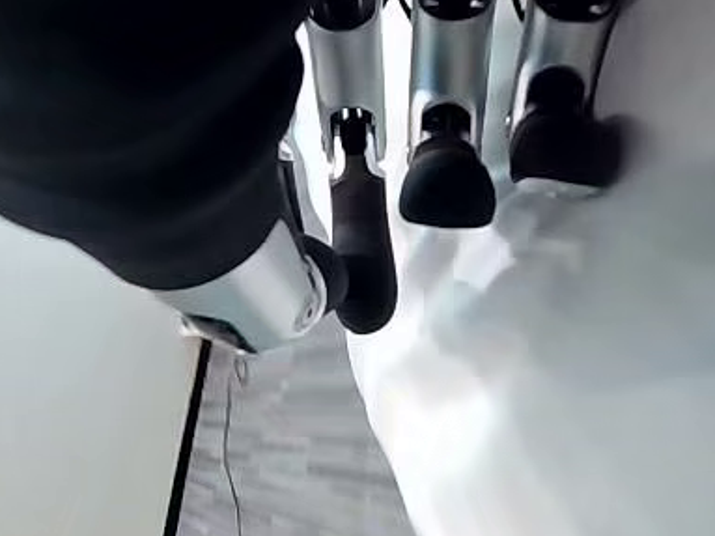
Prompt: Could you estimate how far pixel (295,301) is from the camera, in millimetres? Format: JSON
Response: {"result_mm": 100}

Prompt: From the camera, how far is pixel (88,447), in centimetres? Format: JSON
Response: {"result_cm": 146.6}

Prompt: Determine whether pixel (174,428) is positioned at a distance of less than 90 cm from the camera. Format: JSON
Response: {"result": false}

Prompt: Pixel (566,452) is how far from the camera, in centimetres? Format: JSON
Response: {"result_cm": 12.5}

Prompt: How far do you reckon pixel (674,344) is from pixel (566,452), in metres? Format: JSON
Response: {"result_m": 0.034}

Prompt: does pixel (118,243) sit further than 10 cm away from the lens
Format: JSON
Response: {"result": false}

